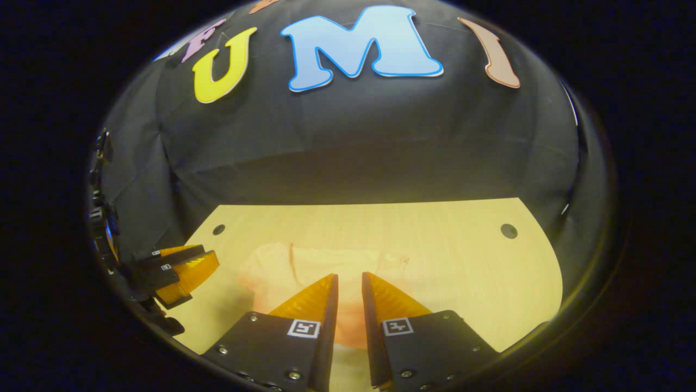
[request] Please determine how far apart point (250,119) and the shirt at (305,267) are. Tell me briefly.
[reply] 47.1 cm
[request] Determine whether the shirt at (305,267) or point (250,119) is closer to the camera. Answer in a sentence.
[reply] That's the shirt at (305,267).
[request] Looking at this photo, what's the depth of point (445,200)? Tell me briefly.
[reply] 45.0 cm, roughly.
